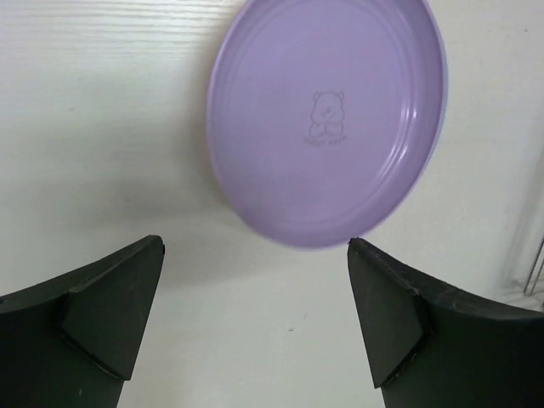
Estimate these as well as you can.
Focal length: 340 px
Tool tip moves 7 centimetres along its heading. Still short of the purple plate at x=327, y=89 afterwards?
yes
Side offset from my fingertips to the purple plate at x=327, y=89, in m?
right by 0.051 metres
